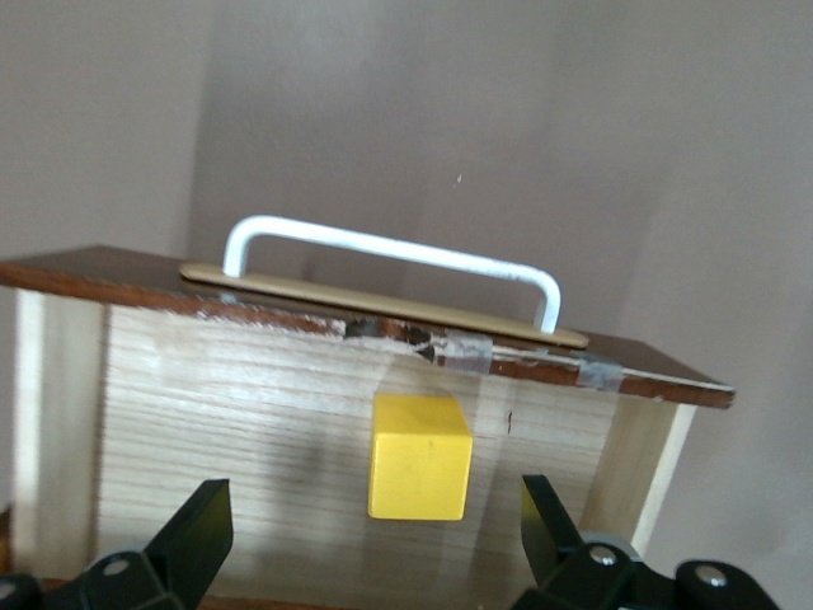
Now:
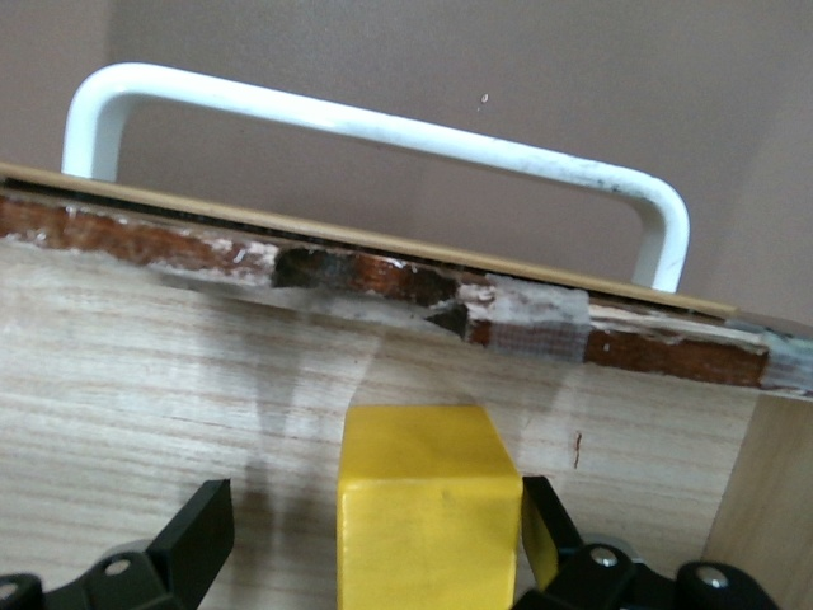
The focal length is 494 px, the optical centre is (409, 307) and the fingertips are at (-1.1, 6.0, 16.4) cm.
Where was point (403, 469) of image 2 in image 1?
[408, 428]
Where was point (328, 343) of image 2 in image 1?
[357, 358]
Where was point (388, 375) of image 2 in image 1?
[393, 377]
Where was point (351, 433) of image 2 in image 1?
[377, 409]
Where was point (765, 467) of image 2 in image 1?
[621, 432]
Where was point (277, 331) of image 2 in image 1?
[327, 350]
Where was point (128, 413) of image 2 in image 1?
[236, 400]
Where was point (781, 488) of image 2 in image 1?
[627, 444]
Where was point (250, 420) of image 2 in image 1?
[310, 403]
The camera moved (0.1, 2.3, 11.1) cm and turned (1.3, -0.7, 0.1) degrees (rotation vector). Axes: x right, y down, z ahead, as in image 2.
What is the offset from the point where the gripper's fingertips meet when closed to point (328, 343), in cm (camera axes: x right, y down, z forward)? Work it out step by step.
Match in image 1: (357, 358)
Lens distortion: small
Without the rotation = (357, 358) rotated by (-1.3, 0.7, -0.1) degrees = (363, 369)
Parallax in x = 363 - 328 = 35 px
Pixels from centre = 363 - 409 = -46 px
Depth = (focal length * move right - pixels from centre * move ahead) / parallax = (494 * 0.1 - (-46) * 11.1) / 35 = (49.4 - (-510.6)) / 35 = 560 / 35 = 16.0 cm
Right of the camera = (x - centre x) * depth / focal length = (328 - 409) * 16.0 / 494 = -2.6 cm
Down from the camera = (y - centre y) * depth / focal length = (343 - 307) * 16.0 / 494 = 1.2 cm
From the fingertips = (right, down, depth) - fingertips = (-2.6, 1.2, 16.0) - (-1.1, 6.0, 16.4) = (-1.5, -4.8, -0.4) cm
Between the fingers? no
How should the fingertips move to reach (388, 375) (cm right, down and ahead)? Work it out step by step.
Match in image 1: (393, 377)
Lens distortion: small, but there's too little parallax to triangulate reliably
Estimated depth ~ 16.9 cm
Right of the camera = (x - centre x) * depth / focal length = (388 - 409) * 16.9 / 494 = -0.7 cm
Down from the camera = (y - centre y) * depth / focal length = (375 - 307) * 16.9 / 494 = 2.3 cm
From the fingertips = (right, down, depth) - fingertips = (-0.7, 2.3, 16.9) - (-1.1, 6.0, 16.4) = (0.4, -3.7, 0.5) cm
Between the fingers? no
